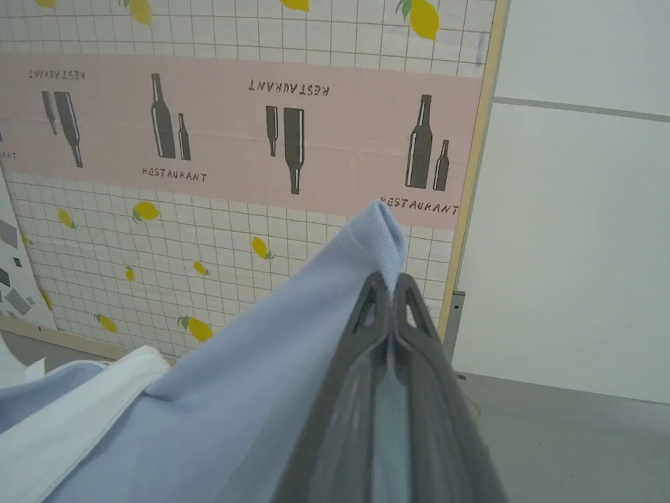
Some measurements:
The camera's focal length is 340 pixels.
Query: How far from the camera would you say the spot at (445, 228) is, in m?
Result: It's roughly 0.744 meters from the lens.
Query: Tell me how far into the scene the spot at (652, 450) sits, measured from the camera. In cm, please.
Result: That's 86.8 centimeters.
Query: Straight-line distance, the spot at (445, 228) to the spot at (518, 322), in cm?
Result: It comes to 45.3 centimeters.
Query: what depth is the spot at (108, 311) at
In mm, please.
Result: 1166 millimeters, roughly.
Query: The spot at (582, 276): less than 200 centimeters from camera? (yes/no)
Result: Yes
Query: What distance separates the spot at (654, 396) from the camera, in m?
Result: It's roughly 0.922 meters from the lens.
